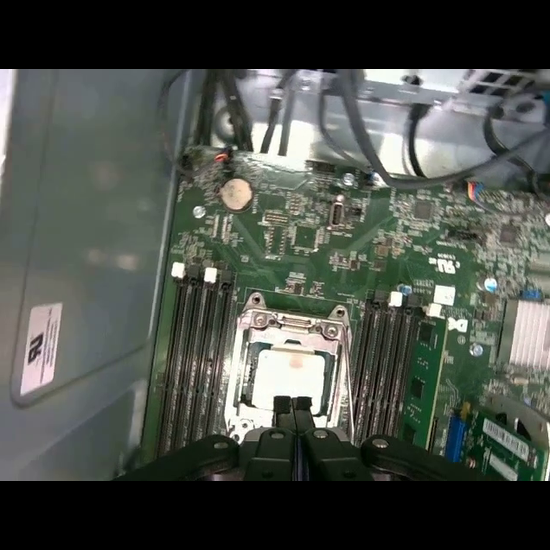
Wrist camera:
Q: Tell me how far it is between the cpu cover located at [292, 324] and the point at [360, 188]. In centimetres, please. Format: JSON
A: {"result_cm": 9.9}
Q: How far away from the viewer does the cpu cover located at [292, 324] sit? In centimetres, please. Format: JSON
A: {"result_cm": 22.1}
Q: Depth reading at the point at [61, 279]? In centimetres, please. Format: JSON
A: {"result_cm": 12.6}
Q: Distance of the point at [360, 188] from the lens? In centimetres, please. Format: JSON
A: {"result_cm": 22.6}
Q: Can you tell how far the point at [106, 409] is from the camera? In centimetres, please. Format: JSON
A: {"result_cm": 17.8}
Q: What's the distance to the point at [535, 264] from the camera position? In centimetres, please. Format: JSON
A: {"result_cm": 22.4}
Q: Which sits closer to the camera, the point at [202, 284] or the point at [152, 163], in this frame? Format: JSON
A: {"result": "point at [152, 163]"}
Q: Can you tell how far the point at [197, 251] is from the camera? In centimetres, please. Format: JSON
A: {"result_cm": 22.8}
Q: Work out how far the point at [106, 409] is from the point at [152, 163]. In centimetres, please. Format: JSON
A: {"result_cm": 13.5}
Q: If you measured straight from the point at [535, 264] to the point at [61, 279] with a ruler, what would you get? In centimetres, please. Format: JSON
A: {"result_cm": 26.9}
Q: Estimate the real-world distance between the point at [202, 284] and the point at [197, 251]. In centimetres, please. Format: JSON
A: {"result_cm": 2.3}
